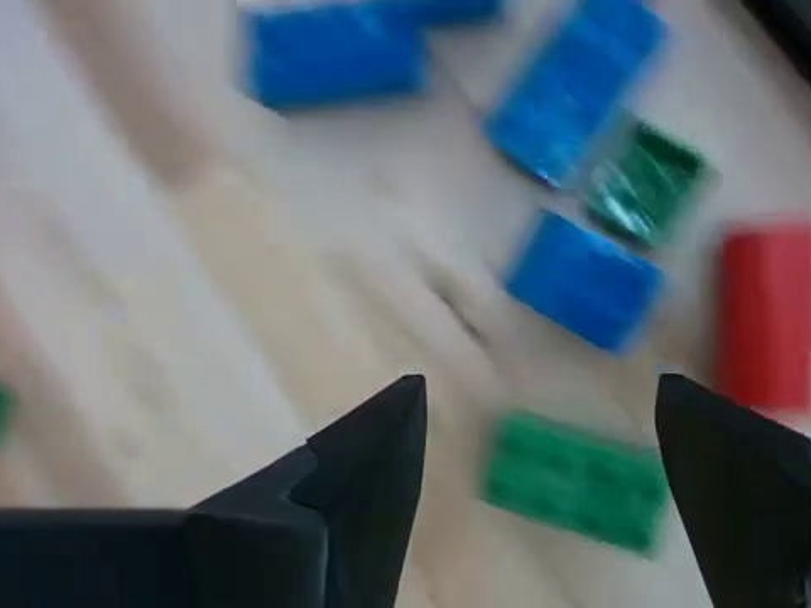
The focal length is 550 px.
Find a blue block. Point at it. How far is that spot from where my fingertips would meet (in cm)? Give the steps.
Where the fingertips would meet: pixel (540, 398), depth: about 10.9 cm
Blue block: pixel (587, 284), depth: about 18.1 cm
Forward = object depth - fingertip depth = 18.1 - 10.9 = 7.2 cm
Right of the fingertips: about 2.2 cm
Down from the fingertips: about -2.6 cm
Straight-line distance = sqrt(forward^2 + right^2 + down^2) = sqrt(7.2^2 + 2.2^2 + (-2.6)^2) = 8.0 cm
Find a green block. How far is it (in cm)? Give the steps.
Position in the image: (571, 480)
Edge pixels: (491, 456), (663, 506)
Apparent size = sqrt((663 - 491)^2 + (506 - 456)^2) = 179 px
Real size: about 5.9 cm
Depth = focal length * real size / apparent size = 550 * 5.9 / 179 = 18.1 cm
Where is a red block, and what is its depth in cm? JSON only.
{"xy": [767, 348], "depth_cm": 16.4}
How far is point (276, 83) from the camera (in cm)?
19.9
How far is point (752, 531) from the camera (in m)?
0.072
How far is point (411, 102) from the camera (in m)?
0.210
